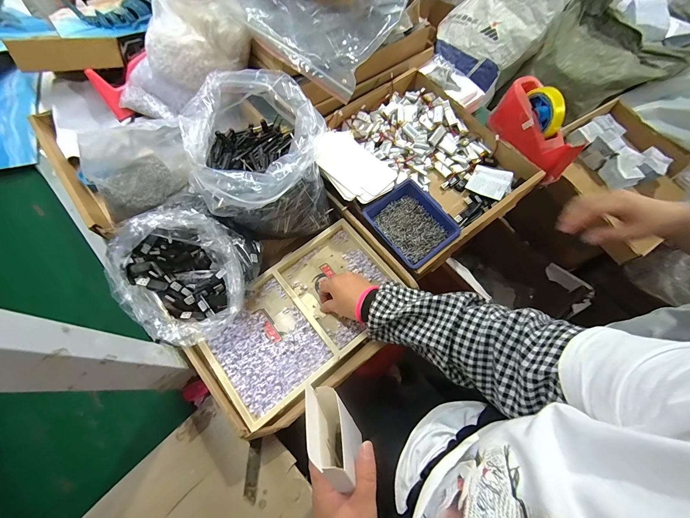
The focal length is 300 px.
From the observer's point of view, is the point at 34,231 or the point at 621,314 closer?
the point at 34,231

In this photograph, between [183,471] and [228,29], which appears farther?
[228,29]

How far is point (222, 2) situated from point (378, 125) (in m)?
0.342

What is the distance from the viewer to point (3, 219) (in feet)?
1.975

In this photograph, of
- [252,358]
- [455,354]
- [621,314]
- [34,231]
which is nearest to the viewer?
[455,354]

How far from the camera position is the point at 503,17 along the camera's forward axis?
1123 mm

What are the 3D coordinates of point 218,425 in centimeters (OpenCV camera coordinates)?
(-19.4, 25.6, 45.7)

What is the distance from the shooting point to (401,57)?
27.24 inches

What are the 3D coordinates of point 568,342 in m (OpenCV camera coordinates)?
(0.198, 0.074, 0.264)

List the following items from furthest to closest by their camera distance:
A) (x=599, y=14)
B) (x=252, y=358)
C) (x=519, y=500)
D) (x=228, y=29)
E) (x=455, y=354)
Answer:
1. (x=599, y=14)
2. (x=228, y=29)
3. (x=252, y=358)
4. (x=455, y=354)
5. (x=519, y=500)

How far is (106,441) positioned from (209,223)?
1.209 ft

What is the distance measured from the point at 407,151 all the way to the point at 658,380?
1.724ft

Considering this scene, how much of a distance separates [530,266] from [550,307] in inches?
6.37

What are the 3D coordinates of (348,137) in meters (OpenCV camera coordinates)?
(0.006, -0.239, 0.584)

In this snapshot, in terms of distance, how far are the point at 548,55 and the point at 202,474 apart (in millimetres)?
1631

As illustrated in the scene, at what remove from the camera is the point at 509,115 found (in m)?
0.626

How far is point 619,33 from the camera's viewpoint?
1119 mm

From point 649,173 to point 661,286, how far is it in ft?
1.003

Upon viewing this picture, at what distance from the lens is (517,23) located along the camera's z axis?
112.9cm

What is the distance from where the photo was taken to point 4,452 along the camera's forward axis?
0.449m

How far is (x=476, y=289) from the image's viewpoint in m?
0.944

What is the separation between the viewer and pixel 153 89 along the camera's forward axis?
591 millimetres

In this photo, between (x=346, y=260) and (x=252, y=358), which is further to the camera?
(x=346, y=260)
